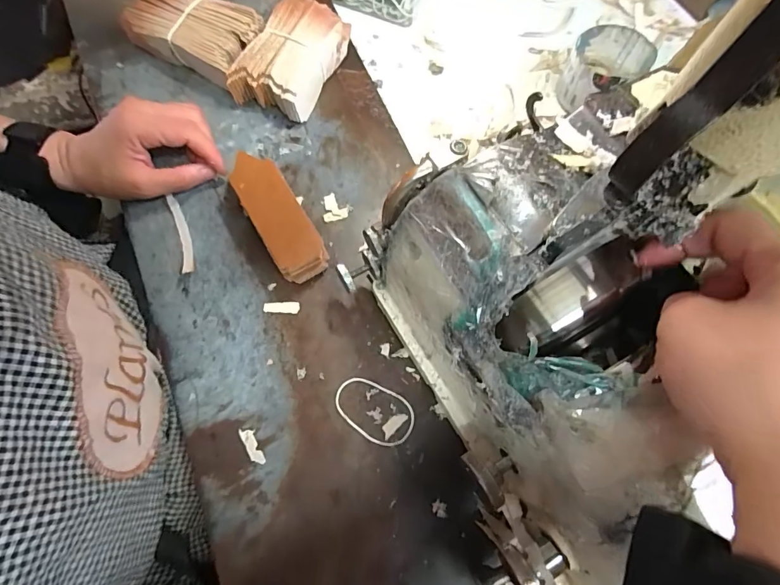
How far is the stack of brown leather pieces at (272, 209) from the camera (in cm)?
35.9
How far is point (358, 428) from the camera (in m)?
0.322
